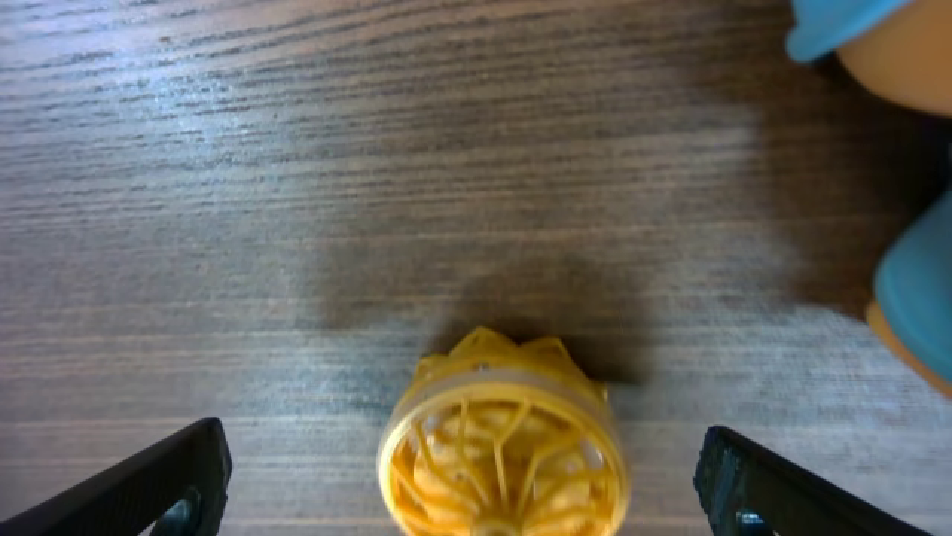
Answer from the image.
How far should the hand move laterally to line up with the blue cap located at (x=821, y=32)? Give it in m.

0.05 meters right

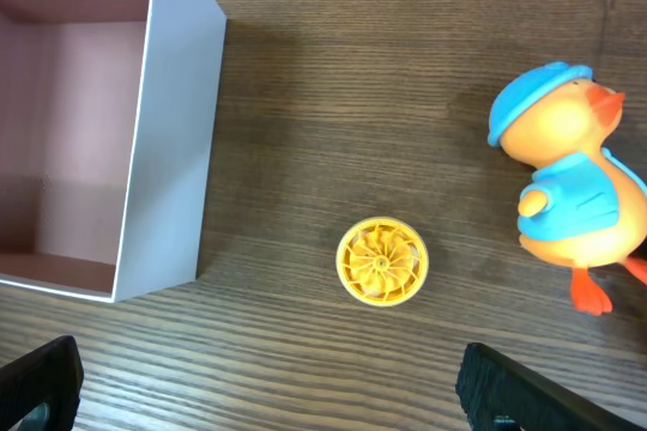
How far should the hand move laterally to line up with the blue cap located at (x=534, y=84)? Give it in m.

0.13 meters right

